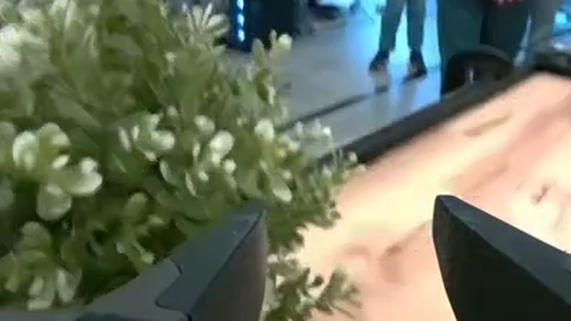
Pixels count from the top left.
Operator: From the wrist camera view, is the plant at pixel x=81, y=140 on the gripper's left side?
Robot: yes
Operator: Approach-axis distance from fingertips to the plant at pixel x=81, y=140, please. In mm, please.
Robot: 16 mm
